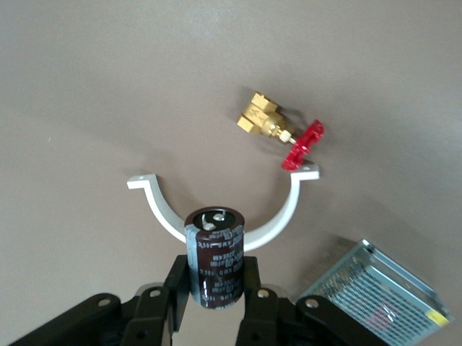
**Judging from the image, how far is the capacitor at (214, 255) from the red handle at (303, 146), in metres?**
Approximately 0.135 m.

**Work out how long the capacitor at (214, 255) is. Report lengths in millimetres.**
Approximately 52 mm.

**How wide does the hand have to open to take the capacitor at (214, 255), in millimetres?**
Approximately 28 mm.

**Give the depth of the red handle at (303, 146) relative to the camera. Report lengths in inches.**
Approximately 9.2 in.

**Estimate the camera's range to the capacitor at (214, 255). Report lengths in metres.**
Approximately 0.133 m.

